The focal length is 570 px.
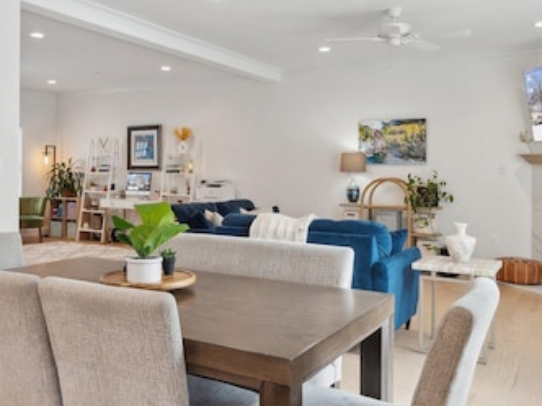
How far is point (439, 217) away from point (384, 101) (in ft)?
5.15

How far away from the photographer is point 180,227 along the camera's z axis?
2.08m

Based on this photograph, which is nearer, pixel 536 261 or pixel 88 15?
pixel 88 15

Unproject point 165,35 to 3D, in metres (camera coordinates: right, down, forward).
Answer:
(-1.03, -1.65, 5.44)

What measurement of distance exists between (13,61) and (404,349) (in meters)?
3.32

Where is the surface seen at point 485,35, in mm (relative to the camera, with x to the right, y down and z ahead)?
(2101, -1667, 5774)

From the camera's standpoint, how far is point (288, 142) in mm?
7900

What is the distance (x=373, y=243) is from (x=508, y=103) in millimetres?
3720

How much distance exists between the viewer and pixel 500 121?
6.64m

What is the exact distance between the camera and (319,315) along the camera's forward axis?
1.75m

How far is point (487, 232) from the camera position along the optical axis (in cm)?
677

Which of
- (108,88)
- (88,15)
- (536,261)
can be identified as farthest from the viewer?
(108,88)

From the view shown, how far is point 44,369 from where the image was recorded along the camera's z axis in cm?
163

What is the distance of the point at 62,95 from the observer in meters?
9.61

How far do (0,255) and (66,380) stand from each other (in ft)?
3.97

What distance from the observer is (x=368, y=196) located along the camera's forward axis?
7345 millimetres

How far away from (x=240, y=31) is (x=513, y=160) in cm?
337

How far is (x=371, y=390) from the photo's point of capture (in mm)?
2141

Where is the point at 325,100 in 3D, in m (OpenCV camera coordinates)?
(0.71, -1.37, 7.60)

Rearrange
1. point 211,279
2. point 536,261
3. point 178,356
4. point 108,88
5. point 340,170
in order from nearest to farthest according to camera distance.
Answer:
point 178,356
point 211,279
point 536,261
point 340,170
point 108,88

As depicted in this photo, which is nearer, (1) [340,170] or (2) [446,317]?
(2) [446,317]

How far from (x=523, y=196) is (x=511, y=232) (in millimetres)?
416

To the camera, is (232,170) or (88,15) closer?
(88,15)
